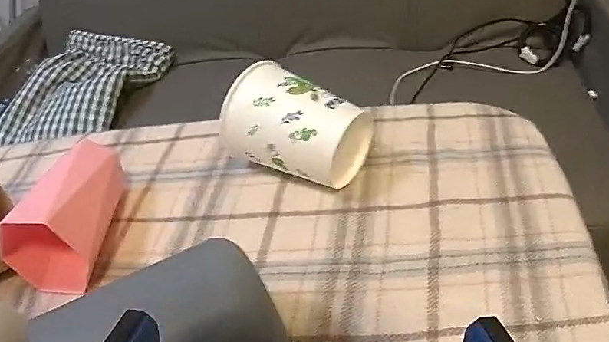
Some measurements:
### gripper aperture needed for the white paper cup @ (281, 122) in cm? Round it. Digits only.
6

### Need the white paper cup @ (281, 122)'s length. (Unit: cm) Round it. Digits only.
10

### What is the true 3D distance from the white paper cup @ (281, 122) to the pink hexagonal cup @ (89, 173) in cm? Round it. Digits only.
13

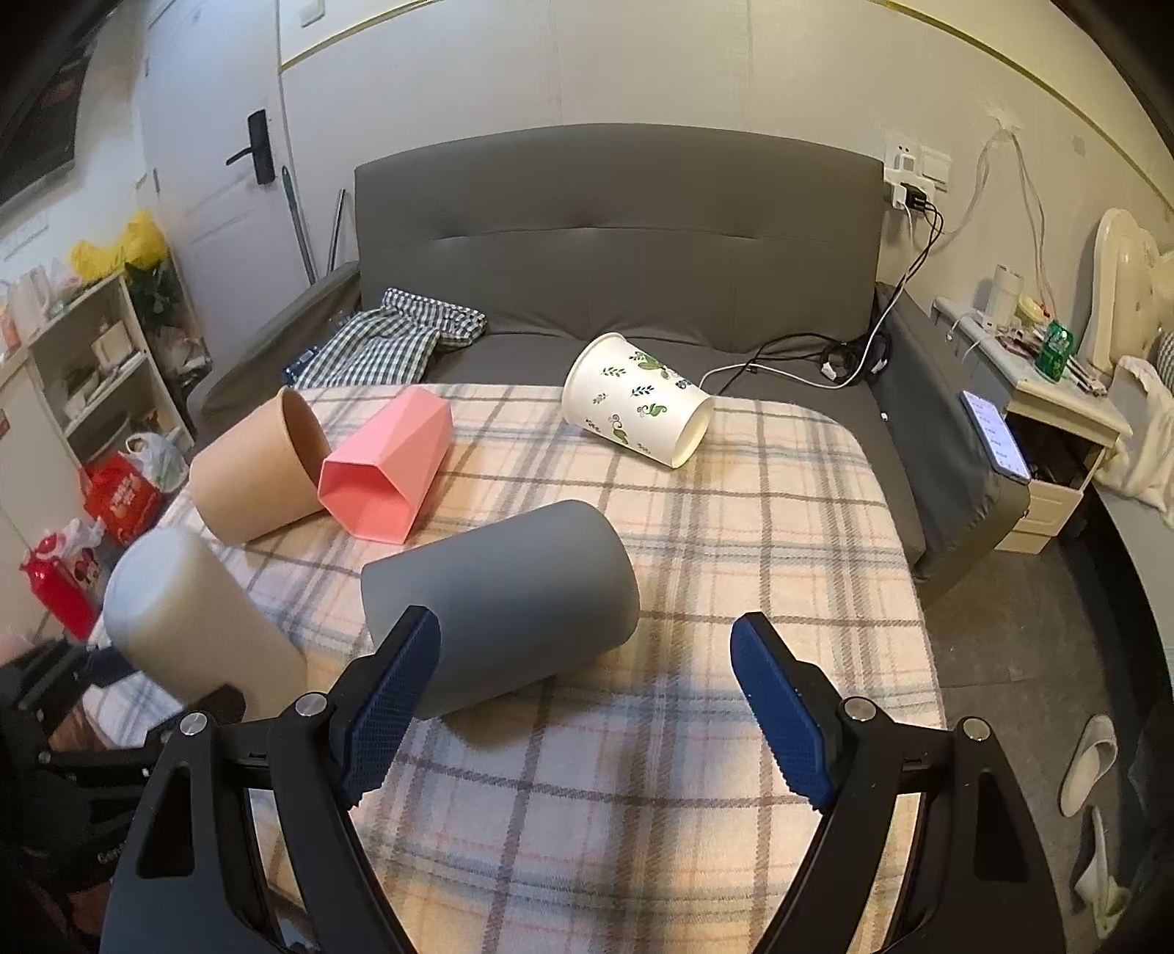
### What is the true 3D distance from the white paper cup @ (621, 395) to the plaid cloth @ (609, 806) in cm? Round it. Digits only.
22

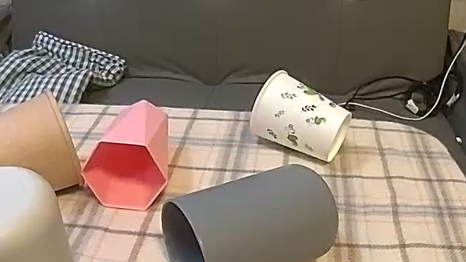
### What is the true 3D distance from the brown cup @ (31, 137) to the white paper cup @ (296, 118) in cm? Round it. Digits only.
23

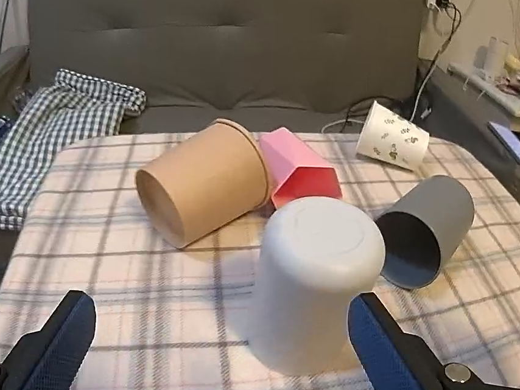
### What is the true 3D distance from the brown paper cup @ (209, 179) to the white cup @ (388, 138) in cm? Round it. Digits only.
24

